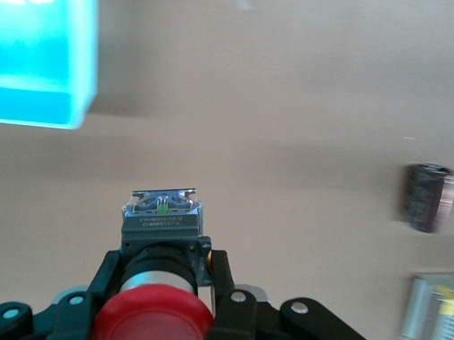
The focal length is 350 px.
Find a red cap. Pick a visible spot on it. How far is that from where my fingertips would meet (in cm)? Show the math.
Where the fingertips would meet: pixel (167, 270), depth: about 16.4 cm
Red cap: pixel (149, 316), depth: about 10.5 cm
Forward = object depth - fingertip depth = 10.5 - 16.4 = -5.9 cm
Right of the fingertips: about -0.2 cm
Down from the fingertips: about -0.8 cm
Distance = sqrt(forward^2 + right^2 + down^2) = sqrt((-5.9)^2 + (-0.2)^2 + (-0.8)^2) = 6.0 cm
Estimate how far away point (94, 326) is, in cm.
10.3
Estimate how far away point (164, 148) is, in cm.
32.6
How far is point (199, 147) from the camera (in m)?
0.326
